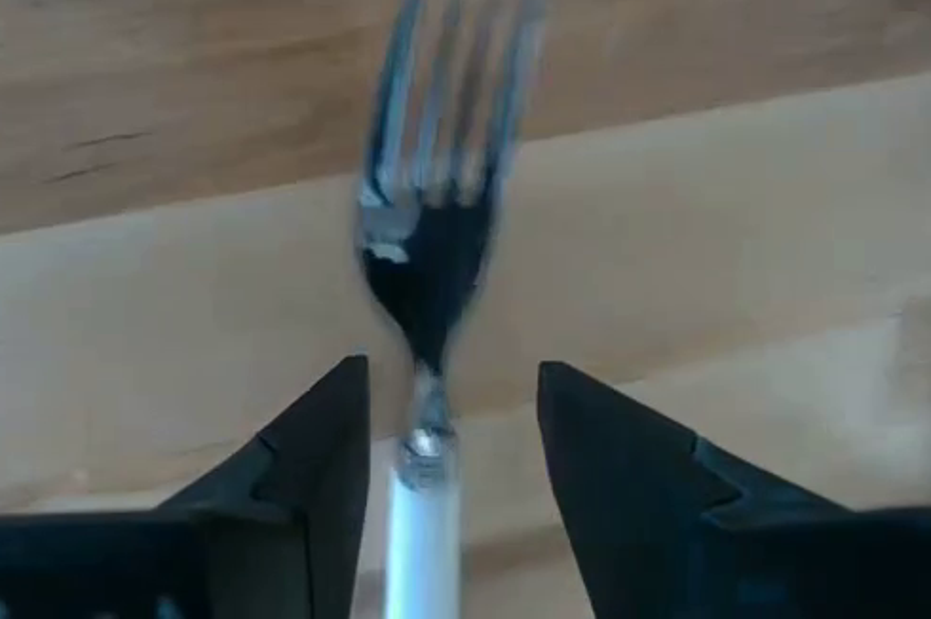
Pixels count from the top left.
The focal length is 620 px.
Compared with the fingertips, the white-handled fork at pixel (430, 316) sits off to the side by 0.3 in left.
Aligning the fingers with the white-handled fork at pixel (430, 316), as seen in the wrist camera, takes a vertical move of 0.5 in up.
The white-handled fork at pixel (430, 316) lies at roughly 4.1 in from the camera.
